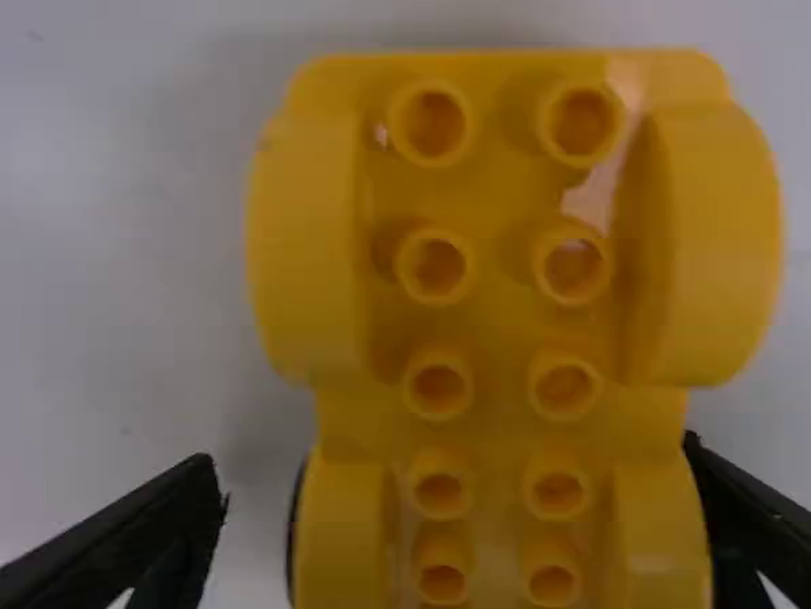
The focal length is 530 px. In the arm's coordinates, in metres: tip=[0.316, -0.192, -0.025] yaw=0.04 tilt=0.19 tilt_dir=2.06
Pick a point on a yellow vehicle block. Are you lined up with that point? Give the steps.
Yellow vehicle block: pixel (498, 226)
Where the gripper would land: (449, 480)
Gap right in the image ≈ 0.008 m
Gap up in the image ≈ 0.049 m
Image right, in the arm's axes = (cos(yaw), sin(yaw)) = (cos(0.04), sin(0.04)) = (0.999, 0.040)
Image up, in the arm's axes = (-sin(yaw), cos(yaw)) = (-0.040, 0.999)
Move = gap right * image right + gap up * image up = 0.008 * (0.999, 0.040) + 0.049 * (-0.040, 0.999) = (0.006, 0.049) m
Target = tip + move = (0.316, -0.192) + (0.006, 0.049) = (0.322, -0.143) m
Length of the move = sqrt(0.006^2 + 0.049^2) = 0.049 m
Lined up (within 0.02 m)? 0.049 >= 0.02, so no
